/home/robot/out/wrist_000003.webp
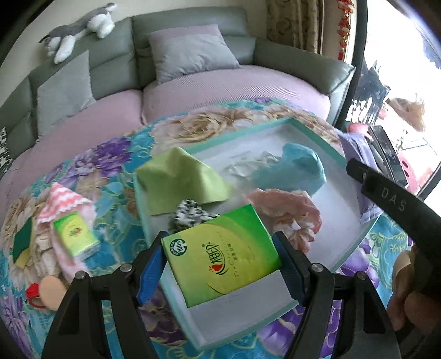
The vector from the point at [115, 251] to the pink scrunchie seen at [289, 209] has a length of 21.3 centimetres.
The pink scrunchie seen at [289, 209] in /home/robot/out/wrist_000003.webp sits 15.6 centimetres from the camera.
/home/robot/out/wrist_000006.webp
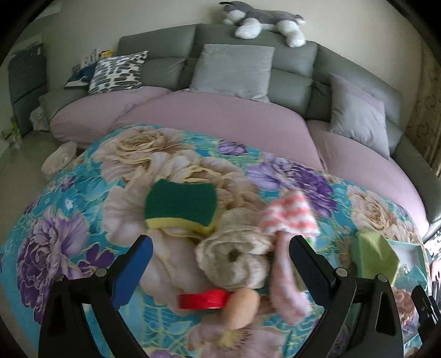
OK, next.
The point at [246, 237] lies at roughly 18.2 centimetres from the camera.
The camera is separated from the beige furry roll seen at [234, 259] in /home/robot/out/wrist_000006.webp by 18.2 centimetres.
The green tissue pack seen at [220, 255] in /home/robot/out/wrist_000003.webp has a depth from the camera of 9.2 centimetres.
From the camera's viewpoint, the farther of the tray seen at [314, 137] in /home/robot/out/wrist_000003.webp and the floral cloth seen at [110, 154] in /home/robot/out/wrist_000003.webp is the floral cloth.
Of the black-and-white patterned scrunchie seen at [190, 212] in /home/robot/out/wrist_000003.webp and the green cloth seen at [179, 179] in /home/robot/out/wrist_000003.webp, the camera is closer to the black-and-white patterned scrunchie.
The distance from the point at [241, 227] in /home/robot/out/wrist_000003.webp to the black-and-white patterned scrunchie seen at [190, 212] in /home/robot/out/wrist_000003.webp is 7.0 centimetres.
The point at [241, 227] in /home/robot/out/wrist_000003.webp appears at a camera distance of 10.0 centimetres.
